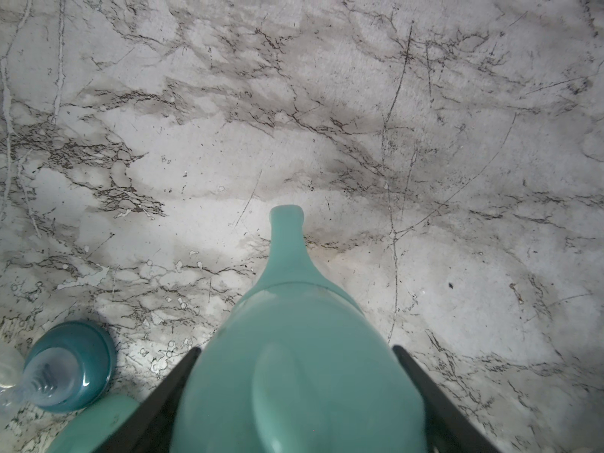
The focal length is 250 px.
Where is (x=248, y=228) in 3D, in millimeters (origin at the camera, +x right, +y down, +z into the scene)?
(-47, 1, 222)

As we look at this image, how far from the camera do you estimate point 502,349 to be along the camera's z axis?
8.82 inches

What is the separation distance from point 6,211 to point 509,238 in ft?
1.455

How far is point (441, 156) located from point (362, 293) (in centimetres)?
13.5

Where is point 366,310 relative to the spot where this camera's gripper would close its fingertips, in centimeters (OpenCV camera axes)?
(5.7, 1.9, 12.6)

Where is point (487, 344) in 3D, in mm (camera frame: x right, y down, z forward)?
(159, 95, 224)

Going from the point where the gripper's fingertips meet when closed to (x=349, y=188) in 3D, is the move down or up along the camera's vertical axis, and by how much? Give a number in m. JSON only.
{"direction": "up", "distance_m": 0.080}

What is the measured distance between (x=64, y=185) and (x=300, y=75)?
9.05 inches

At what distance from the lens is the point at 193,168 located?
0.223 m

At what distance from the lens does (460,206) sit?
22.8 cm

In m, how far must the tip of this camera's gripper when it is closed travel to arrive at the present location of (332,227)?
0.139

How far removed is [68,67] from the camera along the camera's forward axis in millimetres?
223

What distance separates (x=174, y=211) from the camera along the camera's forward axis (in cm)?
22.1

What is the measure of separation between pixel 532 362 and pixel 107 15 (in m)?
0.477

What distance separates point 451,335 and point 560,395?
0.336 feet

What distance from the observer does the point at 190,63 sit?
0.226 m

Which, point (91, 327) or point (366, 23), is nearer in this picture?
point (91, 327)

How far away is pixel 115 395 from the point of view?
21.4cm

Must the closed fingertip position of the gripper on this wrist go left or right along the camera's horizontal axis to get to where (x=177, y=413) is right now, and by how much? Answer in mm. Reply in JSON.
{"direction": "left", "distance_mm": 33}

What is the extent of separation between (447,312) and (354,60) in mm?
225

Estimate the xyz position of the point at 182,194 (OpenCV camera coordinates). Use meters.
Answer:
(-0.106, -0.027, 0.222)

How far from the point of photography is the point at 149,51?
22.5 cm

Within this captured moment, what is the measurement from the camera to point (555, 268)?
0.748 ft
